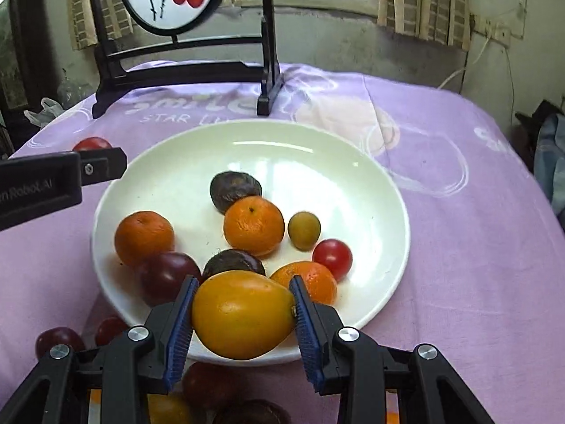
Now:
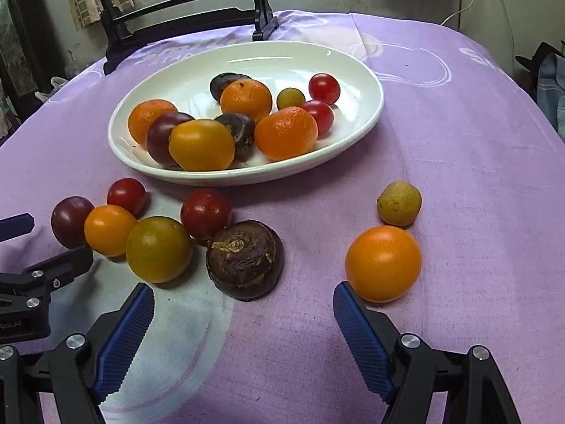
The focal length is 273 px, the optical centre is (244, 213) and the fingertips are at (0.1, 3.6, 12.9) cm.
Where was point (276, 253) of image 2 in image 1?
out of view
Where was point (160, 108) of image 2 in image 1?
[153, 233]
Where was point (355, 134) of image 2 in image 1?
[381, 301]
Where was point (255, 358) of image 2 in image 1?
out of view
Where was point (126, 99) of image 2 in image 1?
[112, 189]
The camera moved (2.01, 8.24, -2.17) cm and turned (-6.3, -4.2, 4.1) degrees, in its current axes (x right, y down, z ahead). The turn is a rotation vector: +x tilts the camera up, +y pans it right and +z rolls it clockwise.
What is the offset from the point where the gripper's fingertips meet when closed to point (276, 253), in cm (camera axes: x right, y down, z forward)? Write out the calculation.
Match in image 1: out of view, so can't triangulate
Depth by eye ≈ 13.7 cm
Right of the camera = (x − centre x) × depth / focal length = (276 − 244) × 13.7 / 273 = 1.6 cm
Down from the camera = (y − centre y) × depth / focal length = (253 − 213) × 13.7 / 273 = 2.0 cm
From the fingertips = (right, down, depth) − fingertips = (1.6, 2.0, 13.7) − (0.1, 3.6, 12.9) = (1.5, -1.6, 0.8) cm
Between the fingers? maybe
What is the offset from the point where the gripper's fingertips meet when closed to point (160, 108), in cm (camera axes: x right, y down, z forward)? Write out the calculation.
Match in image 1: (153, 233)
Lens distortion: too large to triangulate
Depth by eye ≈ 20.5 cm
Right of the camera ≈ -6.9 cm
Down from the camera ≈ -8.6 cm
From the fingertips = (right, down, depth) − fingertips = (-6.9, -8.6, 20.5) − (0.1, 3.6, 12.9) = (-7.0, -12.2, 7.6) cm
Between the fingers? no
